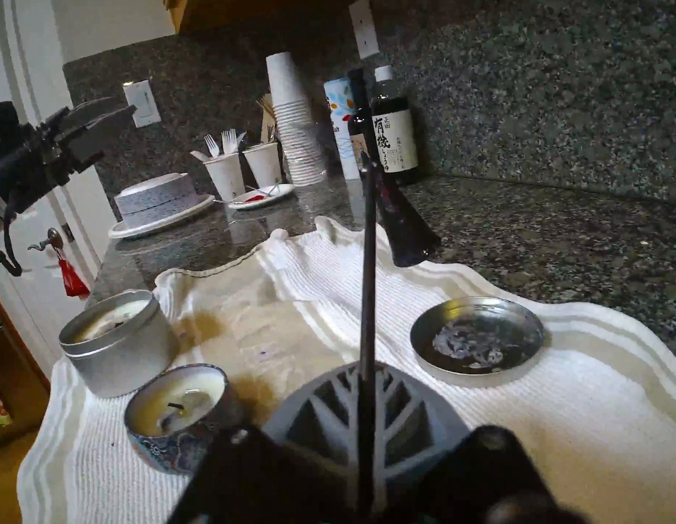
Find any bowl candle and give the pixel.
(179, 408)
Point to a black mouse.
Can't see any black mouse.
Is a tin candle visible? Reply YES or NO.
YES.
How far does the point at (421, 304) lie from the point of view of this shot? Don't use digits.
Twenty-seven centimetres.
The point at (534, 483) to the point at (197, 269), how far? Don't use digits.
Fifty centimetres.
